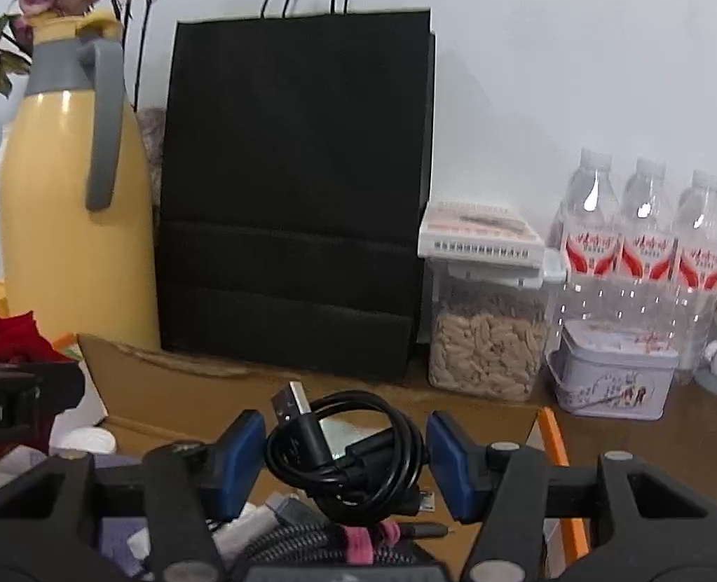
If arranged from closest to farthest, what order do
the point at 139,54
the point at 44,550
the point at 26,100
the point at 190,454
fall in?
the point at 44,550
the point at 190,454
the point at 26,100
the point at 139,54

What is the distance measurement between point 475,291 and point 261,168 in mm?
219

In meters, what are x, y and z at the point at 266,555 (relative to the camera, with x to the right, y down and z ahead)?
(-0.030, 0.087, 0.155)

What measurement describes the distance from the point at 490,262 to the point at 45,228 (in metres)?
0.347

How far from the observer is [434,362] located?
0.457m

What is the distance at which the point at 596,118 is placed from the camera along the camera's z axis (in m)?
0.482

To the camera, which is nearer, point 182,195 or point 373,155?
point 373,155

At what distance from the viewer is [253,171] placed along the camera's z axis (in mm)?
462

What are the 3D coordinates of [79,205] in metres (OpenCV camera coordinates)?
(-0.209, -0.065, 0.348)

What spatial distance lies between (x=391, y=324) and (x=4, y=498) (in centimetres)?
40.0

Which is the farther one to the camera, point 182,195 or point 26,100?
point 182,195

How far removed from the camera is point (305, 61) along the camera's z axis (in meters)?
0.427

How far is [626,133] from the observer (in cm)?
47.9

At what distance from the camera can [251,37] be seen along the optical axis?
435mm

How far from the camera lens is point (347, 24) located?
1.335 ft

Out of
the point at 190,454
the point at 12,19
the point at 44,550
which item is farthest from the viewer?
the point at 12,19

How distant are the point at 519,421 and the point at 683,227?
1.071 feet

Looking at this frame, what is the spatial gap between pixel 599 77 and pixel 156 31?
51.1 centimetres

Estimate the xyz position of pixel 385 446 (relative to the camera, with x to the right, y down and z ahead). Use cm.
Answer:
(0.7, 4.3, 13.9)

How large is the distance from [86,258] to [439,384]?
1.045 ft

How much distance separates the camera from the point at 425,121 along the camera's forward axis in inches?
16.13

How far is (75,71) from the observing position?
0.338m
